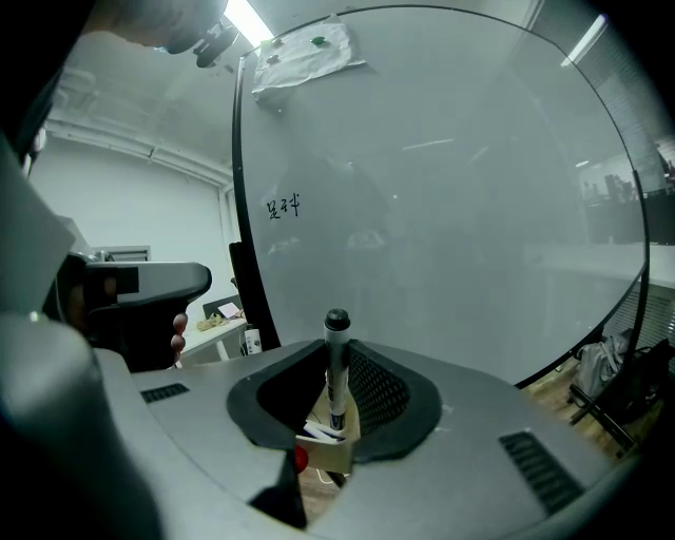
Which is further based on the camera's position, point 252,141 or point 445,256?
point 252,141

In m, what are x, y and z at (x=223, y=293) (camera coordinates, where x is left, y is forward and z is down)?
(1.674, 2.049, 0.410)

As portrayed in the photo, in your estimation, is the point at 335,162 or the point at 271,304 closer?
the point at 335,162

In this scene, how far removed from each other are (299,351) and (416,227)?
0.163 meters

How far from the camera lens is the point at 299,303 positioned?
203 mm

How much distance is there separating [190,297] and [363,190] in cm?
20.3

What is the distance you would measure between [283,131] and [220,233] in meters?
2.703

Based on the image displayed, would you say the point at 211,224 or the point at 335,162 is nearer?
the point at 335,162

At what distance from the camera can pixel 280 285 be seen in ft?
0.678

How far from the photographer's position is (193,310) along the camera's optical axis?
5.175 ft

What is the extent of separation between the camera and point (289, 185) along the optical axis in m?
0.190

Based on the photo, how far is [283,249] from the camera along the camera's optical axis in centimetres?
20.0

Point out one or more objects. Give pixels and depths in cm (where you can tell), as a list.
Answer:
- whiteboard [444, 190]: 15.0 cm
- marker box [325, 452]

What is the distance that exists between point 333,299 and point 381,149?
190 mm

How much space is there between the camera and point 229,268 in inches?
88.33

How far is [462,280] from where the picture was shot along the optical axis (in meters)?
0.150

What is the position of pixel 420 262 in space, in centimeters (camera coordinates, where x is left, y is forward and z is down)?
(-9.3, 16.4, -0.4)

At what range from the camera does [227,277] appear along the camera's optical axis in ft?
7.144
